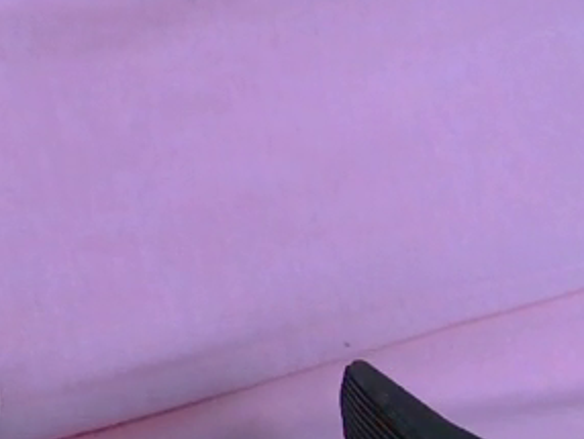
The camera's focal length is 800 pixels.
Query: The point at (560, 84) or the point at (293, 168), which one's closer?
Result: the point at (293, 168)
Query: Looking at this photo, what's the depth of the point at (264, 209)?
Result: roughly 19.0 centimeters
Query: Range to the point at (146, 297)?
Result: roughly 17.3 centimeters
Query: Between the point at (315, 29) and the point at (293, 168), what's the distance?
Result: roughly 3.8 centimeters
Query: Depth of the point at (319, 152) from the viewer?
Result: roughly 19.9 centimeters
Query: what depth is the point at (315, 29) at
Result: roughly 20.7 centimeters
